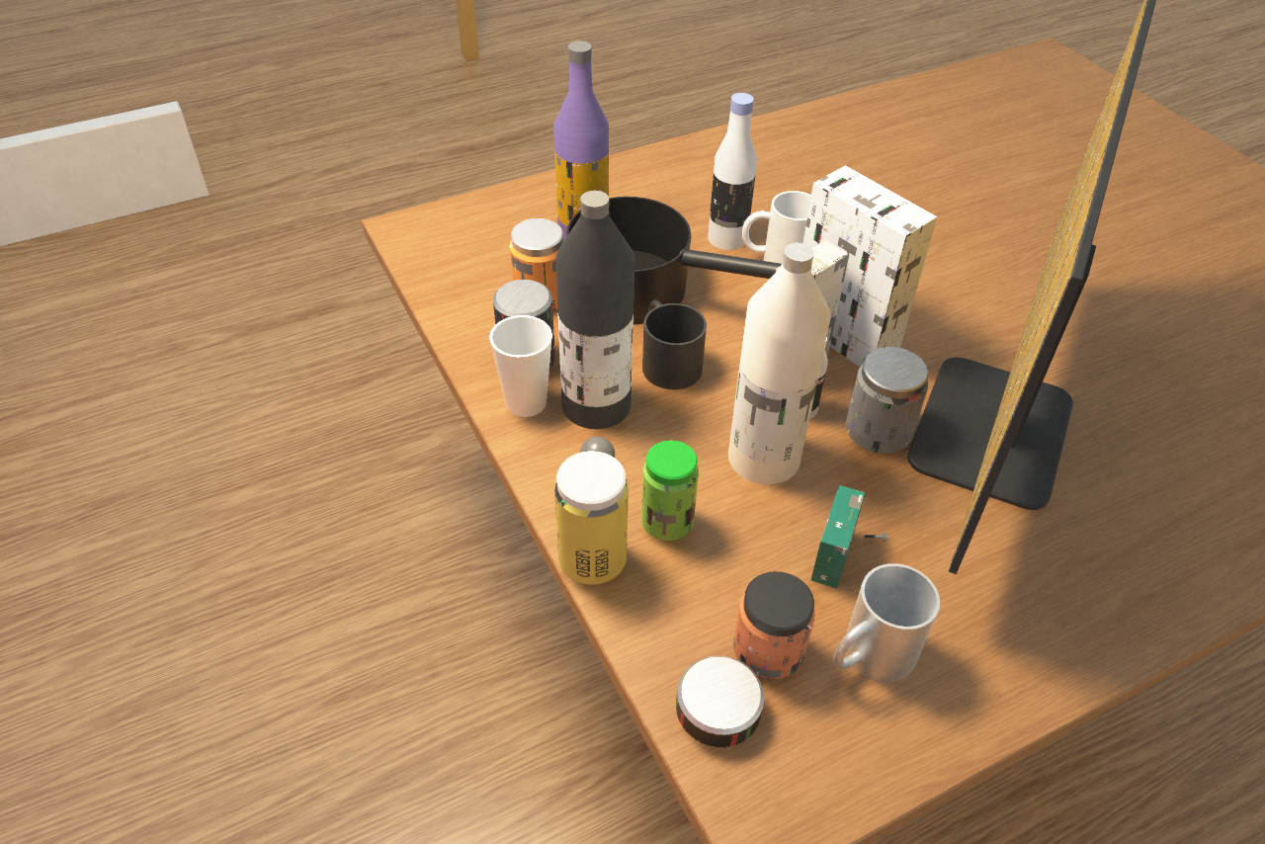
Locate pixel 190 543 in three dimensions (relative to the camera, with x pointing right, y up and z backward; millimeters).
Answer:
(-872, -239, -2041)

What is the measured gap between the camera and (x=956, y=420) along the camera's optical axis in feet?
4.26

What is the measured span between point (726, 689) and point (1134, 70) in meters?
0.71

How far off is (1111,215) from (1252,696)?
3.023 ft

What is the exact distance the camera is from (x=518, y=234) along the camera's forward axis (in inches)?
54.01

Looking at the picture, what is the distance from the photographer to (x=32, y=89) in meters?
3.21

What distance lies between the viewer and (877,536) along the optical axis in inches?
46.32

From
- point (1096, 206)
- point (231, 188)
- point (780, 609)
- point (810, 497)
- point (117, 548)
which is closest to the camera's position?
point (1096, 206)

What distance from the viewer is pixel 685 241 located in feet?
4.75

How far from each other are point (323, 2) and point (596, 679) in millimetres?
2835

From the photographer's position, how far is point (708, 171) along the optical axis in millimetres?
1687

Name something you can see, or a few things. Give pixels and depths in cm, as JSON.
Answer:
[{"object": "cup", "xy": [523, 370], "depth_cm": 123.1}]

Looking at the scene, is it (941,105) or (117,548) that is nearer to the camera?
(941,105)

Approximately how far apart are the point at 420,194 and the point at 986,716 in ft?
7.41

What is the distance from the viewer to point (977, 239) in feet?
5.17

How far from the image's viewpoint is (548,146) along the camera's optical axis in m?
3.04

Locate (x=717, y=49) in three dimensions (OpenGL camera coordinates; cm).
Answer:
(28.6, 124.7, -347.0)

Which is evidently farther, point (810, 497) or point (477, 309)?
point (477, 309)
